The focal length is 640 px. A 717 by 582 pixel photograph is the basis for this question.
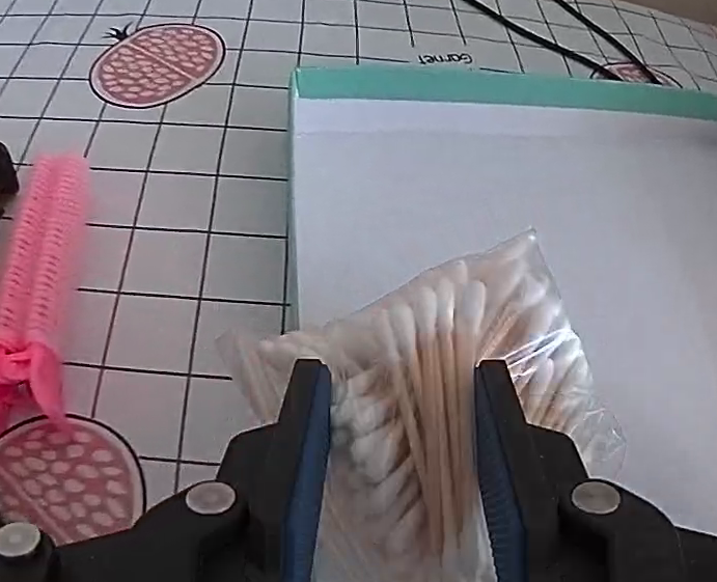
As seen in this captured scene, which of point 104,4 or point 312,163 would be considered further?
point 104,4

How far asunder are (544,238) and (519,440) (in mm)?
161

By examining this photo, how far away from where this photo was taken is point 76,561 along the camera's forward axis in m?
0.073

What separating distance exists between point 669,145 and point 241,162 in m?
0.204

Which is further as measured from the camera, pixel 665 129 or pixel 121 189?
pixel 665 129

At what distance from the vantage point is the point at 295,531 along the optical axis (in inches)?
3.05

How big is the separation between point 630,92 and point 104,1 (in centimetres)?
28.5

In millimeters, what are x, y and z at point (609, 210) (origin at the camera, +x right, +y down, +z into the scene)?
(106, -33, 254)

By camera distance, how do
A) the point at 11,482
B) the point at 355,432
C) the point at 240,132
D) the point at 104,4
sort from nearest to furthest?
1. the point at 355,432
2. the point at 11,482
3. the point at 240,132
4. the point at 104,4

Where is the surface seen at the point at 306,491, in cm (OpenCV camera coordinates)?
(-0.8, 2.9, 8.9)

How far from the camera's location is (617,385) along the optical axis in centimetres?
20.7

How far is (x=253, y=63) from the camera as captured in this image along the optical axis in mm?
292

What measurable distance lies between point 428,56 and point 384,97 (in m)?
0.073

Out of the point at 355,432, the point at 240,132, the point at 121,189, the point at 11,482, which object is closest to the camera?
the point at 355,432

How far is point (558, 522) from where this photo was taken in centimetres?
7.7

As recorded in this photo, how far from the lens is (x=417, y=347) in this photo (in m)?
0.130

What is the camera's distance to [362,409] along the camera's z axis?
0.410 feet

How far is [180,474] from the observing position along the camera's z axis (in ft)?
0.590

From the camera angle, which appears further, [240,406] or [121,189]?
[121,189]

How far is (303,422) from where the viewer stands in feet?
0.316

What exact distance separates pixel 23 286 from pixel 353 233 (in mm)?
118

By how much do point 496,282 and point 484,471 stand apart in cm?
4.9

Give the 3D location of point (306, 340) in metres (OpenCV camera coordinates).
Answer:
(-0.011, 0.011, 0.141)
